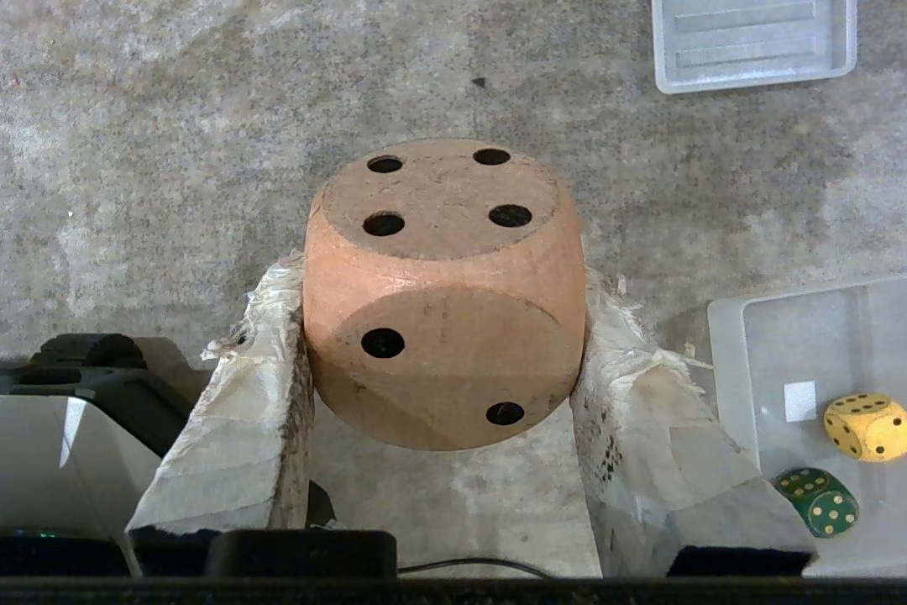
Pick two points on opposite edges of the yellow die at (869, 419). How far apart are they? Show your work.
True size ≈ 6.8 cm
Endpoints: (869, 393), (869, 462)
Apparent size = 462 - 393 = 69 px
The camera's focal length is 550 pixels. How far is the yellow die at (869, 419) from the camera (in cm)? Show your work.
Depth = focal length × true size / apparent size = 550 × 6.8 / 69 = 54.2 cm
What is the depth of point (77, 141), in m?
0.583
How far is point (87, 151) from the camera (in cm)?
58.4
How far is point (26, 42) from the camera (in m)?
0.575
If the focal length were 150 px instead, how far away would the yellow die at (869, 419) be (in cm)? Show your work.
Depth = focal length × true size / apparent size = 150 × 6.8 / 69 = 14.8 cm
